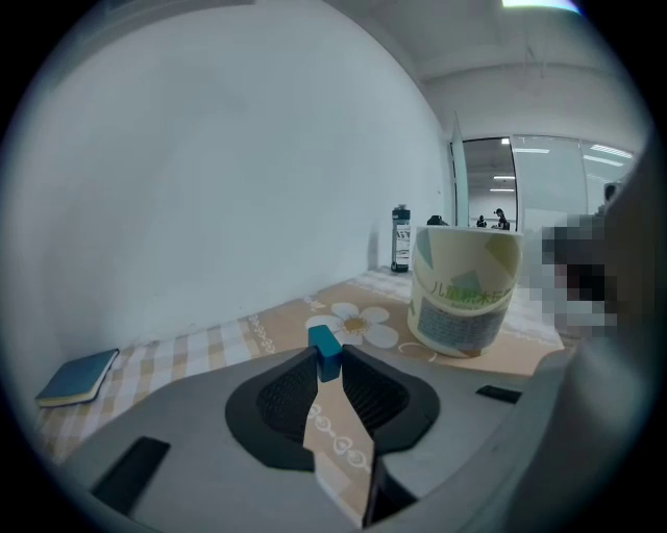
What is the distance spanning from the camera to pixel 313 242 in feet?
1.48

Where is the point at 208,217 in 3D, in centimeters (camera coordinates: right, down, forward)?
(-25.7, -10.1, 26.8)

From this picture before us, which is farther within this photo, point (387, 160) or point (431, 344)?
point (387, 160)

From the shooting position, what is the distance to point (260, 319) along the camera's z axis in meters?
0.34

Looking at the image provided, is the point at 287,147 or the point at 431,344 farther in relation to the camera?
the point at 287,147

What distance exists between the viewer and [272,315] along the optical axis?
34.9 centimetres

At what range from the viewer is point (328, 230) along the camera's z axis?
1.588 feet

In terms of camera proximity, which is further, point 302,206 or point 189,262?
point 302,206

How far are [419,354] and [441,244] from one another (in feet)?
0.56

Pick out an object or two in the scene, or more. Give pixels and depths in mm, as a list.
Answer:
- cream container (464, 293): 167 mm
- small teal block (325, 347): 108 mm

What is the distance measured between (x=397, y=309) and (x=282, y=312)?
272mm

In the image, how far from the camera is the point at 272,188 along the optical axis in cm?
34.8

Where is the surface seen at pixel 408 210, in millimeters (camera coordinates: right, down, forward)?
(283, -208, 544)

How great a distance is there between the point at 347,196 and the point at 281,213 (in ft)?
0.83

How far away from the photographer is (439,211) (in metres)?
1.38

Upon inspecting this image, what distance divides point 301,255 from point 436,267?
0.33 metres

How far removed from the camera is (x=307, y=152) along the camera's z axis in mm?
389

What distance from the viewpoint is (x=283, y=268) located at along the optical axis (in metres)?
0.40
